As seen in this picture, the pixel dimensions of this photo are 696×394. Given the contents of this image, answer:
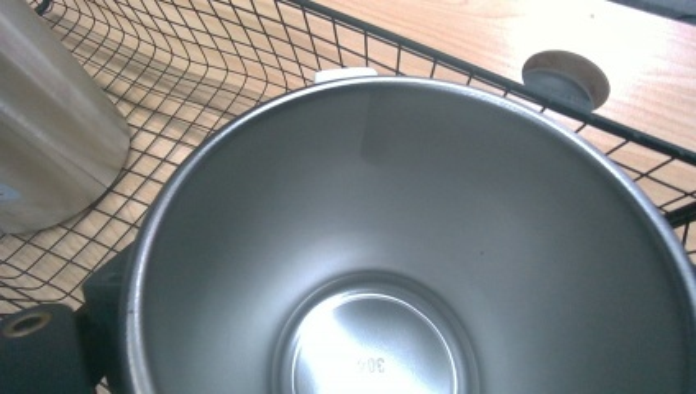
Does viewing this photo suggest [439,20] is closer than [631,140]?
No

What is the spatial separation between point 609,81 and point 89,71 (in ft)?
1.048

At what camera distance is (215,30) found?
0.770 ft

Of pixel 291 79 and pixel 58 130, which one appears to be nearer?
pixel 58 130

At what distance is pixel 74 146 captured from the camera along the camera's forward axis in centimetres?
15.6

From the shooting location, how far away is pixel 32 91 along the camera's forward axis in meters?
0.133

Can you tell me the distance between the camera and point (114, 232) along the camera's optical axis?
0.572 ft

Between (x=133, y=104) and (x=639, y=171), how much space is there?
28.0cm

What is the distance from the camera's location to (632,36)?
0.749ft

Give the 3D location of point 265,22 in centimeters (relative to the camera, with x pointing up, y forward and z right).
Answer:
(11.6, 23.7, -5.5)

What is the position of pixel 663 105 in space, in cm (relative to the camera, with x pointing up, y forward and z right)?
(5.2, 20.4, 18.2)

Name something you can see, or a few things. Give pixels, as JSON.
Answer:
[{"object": "open steel cup", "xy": [411, 247]}]

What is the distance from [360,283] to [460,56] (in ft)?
0.535

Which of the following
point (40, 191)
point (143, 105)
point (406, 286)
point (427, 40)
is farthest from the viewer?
point (427, 40)

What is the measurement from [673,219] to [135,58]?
0.286m

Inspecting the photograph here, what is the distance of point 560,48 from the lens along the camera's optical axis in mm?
225

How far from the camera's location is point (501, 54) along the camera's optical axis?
8.79 inches

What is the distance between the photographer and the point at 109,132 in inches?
6.90
